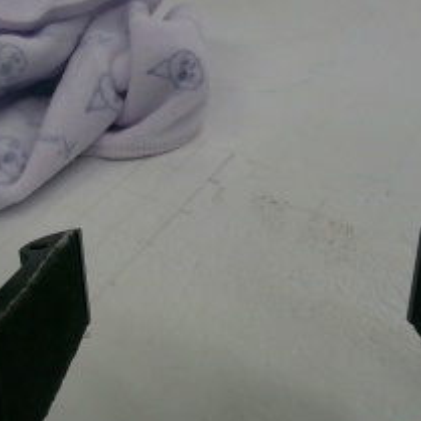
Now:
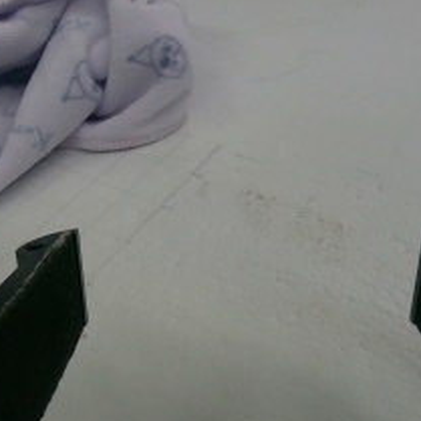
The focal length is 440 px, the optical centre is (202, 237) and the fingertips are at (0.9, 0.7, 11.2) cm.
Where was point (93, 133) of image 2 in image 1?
[114, 142]
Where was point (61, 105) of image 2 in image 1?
[84, 116]
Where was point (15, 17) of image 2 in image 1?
[42, 33]
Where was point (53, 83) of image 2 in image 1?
[77, 95]
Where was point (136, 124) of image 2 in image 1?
[154, 133]
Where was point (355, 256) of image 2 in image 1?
[365, 257]
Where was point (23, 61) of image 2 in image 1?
[47, 74]
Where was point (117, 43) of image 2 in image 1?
[138, 57]
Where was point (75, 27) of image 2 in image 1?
[97, 42]
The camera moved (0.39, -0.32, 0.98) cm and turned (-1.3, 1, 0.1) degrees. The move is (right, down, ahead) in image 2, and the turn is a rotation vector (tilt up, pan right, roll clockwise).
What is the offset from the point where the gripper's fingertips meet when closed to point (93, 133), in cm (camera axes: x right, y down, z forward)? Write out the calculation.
Match in image 1: (114, 142)
Lens distortion: small
Without the rotation = (114, 142) rotated by (1.3, -1, -0.1) degrees = (105, 131)
Shift in x = 105 - 93 = 12 px
Pixels from centre = 105 - 202 = -97 px
Depth = (focal length * move right - pixels from centre * move ahead) / shift = (440 * 0.39 - (-97) * 0.98) / 12 = (171.6 - (-95.06)) / 12 = 266.66 / 12 = 22.2 cm
Right of the camera = (x - centre x) * depth / focal length = (93 - 202) * 22.2 / 440 = -5.5 cm
Down from the camera = (y - centre y) * depth / focal length = (133 - 237) * 22.2 / 440 = -5.2 cm
From the fingertips = (right, down, depth) - fingertips = (-5.5, -5.2, 22.2) - (0.9, 0.7, 11.2) = (-6.4, -5.9, 11.0) cm
Between the fingers? no
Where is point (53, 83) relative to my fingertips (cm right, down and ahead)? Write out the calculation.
Match in image 1: (77, 95)
Lens distortion: small, but there's too little parallax to triangulate reliably
Depth by eye ≈ 19.9 cm
Right of the camera = (x - centre x) * depth / focal length = (53 - 202) * 19.9 / 440 = -6.7 cm
Down from the camera = (y - centre y) * depth / focal length = (83 - 237) * 19.9 / 440 = -7.0 cm
From the fingertips = (right, down, depth) - fingertips = (-6.7, -7.0, 19.9) - (0.9, 0.7, 11.2) = (-7.6, -7.7, 8.7) cm
Between the fingers? no
